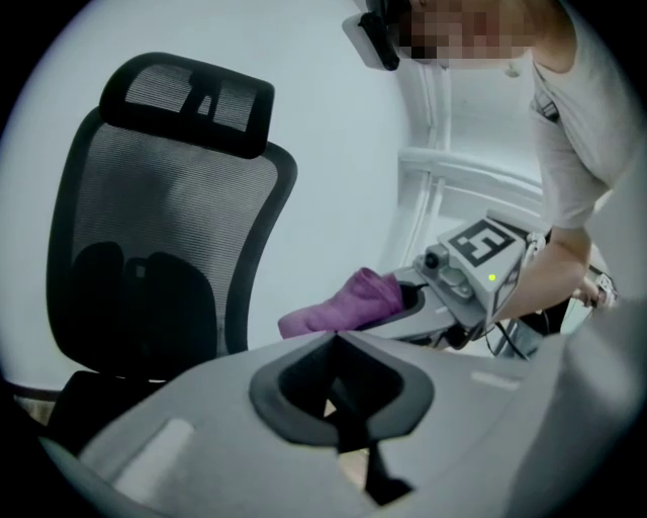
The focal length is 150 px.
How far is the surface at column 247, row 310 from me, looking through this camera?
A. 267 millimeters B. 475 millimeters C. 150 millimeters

A.

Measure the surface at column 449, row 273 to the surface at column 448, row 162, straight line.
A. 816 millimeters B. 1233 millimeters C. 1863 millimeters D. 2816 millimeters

C.

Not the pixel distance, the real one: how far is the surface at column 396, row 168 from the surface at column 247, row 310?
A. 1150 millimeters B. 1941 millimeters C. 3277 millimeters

B.

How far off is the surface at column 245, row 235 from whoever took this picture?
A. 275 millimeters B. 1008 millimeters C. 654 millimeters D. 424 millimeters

A.

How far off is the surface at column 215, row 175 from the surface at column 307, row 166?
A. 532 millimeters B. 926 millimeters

A.

